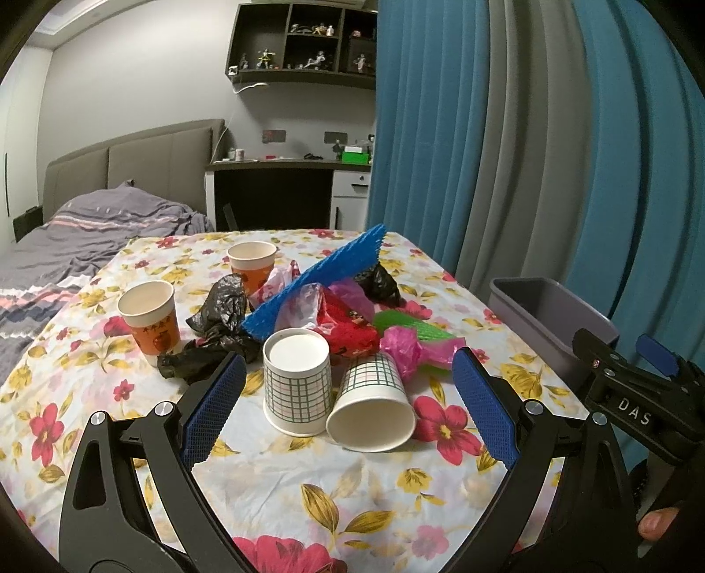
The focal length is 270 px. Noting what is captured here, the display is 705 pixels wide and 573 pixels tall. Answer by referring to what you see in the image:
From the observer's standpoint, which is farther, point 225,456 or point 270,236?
point 270,236

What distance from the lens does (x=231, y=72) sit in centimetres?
115.5

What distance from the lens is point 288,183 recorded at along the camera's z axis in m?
1.553

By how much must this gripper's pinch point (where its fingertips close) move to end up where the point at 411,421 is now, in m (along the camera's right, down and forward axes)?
(0.047, 0.071, 0.050)

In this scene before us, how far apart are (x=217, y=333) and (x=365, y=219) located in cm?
135.5

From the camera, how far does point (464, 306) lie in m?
0.428

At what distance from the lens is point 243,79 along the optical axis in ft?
4.346

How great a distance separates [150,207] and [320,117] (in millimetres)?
1313

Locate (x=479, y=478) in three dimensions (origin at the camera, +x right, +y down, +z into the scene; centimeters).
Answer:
(11.0, 16.9, 16.4)

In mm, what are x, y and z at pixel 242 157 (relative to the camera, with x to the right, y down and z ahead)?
(-623, -716, 1352)

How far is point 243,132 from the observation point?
63.07 inches

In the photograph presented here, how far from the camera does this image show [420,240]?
953 millimetres

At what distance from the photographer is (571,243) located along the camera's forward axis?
439 mm

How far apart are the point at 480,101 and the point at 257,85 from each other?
1.340 m

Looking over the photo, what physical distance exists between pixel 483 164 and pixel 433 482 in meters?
0.682

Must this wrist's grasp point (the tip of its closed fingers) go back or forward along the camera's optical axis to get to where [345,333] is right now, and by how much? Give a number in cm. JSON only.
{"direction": "forward", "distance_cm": 8.6}

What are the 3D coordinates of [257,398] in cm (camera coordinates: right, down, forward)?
(-9.0, 11.3, 23.3)

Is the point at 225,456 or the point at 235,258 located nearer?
the point at 225,456

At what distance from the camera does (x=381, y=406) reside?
178mm

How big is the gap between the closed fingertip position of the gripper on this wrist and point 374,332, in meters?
0.097

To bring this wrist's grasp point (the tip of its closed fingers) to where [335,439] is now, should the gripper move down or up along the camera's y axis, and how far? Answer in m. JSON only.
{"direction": "down", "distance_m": 0.093}

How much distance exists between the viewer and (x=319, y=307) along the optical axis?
0.777 feet

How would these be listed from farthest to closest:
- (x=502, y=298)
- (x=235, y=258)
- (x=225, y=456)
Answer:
(x=502, y=298) → (x=235, y=258) → (x=225, y=456)

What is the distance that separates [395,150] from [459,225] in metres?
0.603

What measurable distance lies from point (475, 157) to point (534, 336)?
0.496 m

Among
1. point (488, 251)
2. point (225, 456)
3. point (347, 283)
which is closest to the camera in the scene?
point (225, 456)

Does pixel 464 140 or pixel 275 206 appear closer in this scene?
pixel 464 140
